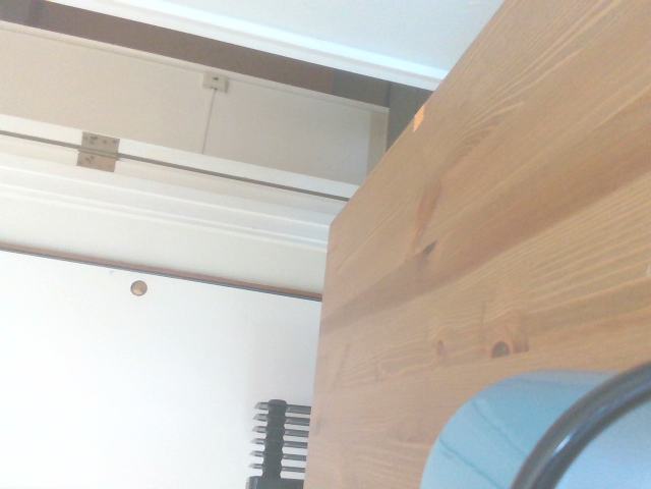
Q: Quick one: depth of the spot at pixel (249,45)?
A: Roughly 0.926 metres from the viewpoint.
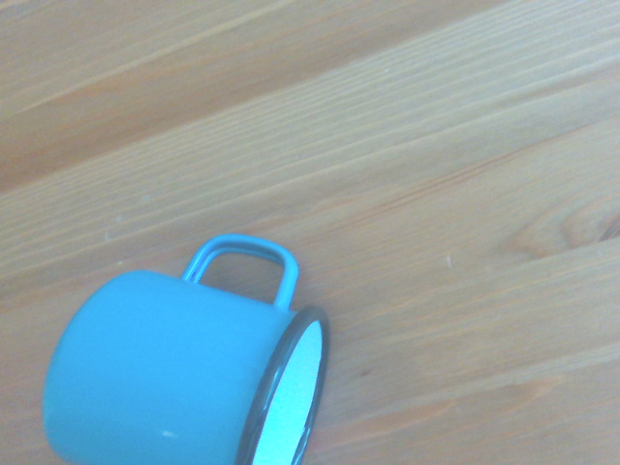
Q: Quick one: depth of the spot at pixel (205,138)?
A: Roughly 0.270 metres from the viewpoint.
